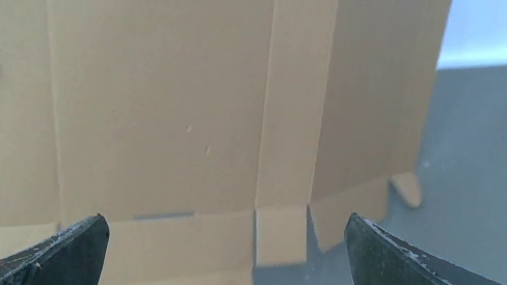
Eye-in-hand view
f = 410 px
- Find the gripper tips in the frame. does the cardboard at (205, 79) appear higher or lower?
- Higher
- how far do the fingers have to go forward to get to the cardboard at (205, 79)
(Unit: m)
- Approx. 0.199m
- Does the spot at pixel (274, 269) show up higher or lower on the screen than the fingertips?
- Lower
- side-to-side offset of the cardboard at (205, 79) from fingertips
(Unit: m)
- 0.021m left
